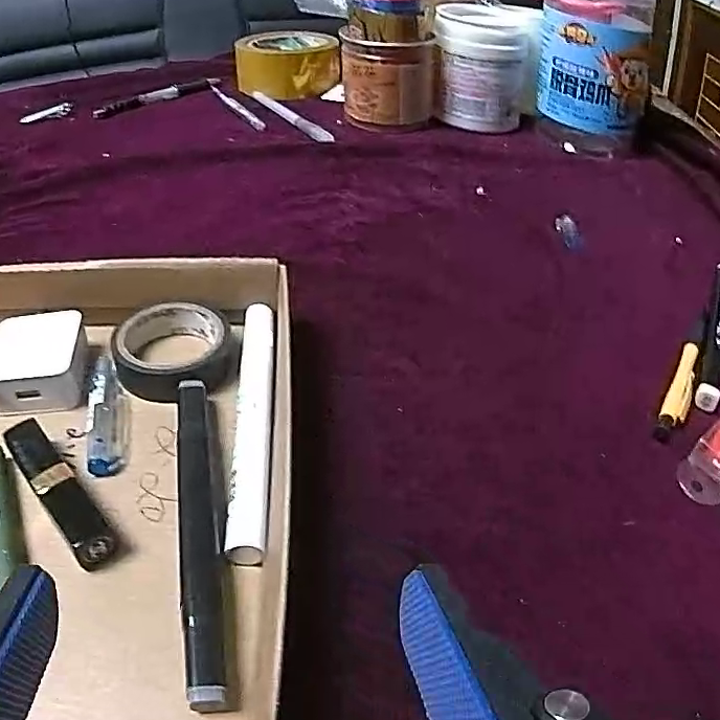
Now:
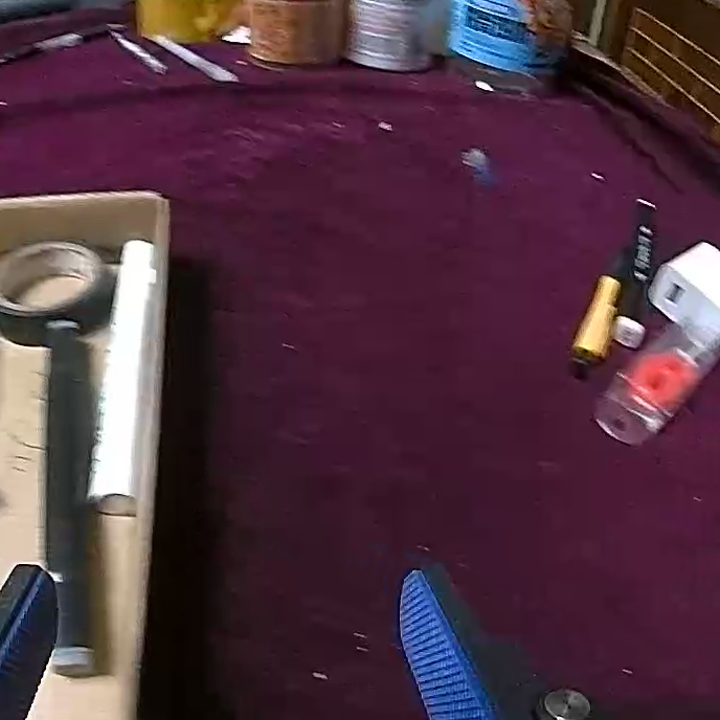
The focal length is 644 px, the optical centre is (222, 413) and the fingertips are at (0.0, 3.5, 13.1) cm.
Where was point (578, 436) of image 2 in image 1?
[661, 500]
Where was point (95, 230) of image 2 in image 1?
[219, 293]
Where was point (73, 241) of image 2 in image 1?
[198, 302]
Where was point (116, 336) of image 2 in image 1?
[243, 397]
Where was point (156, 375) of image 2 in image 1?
[283, 435]
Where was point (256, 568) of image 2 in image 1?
[372, 618]
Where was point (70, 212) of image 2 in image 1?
[194, 275]
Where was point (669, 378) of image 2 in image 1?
out of view
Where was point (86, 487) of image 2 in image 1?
[220, 539]
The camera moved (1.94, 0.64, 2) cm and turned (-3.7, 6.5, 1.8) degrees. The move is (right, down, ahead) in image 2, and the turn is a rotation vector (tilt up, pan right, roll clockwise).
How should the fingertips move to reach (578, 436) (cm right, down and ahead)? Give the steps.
Match in image 1: (661, 500)
Lens distortion: too large to triangulate
Depth by eye ≈ 23.3 cm
Right of the camera ≈ 14.4 cm
Down from the camera ≈ 1.0 cm
Offset = (right, down, depth) − fingertips = (14.4, 1.0, 23.3) − (0.0, 3.5, 13.1) = (14.4, -2.5, 10.2) cm
Between the fingers? no
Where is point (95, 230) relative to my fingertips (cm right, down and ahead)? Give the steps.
Match in image 1: (219, 293)
Lens distortion: too large to triangulate
Depth by eye ≈ 28.7 cm
Right of the camera ≈ -5.9 cm
Down from the camera ≈ -8.5 cm
Offset = (right, down, depth) − fingertips = (-5.9, -8.5, 28.7) − (0.0, 3.5, 13.1) = (-5.9, -12.0, 15.6) cm
Between the fingers? no
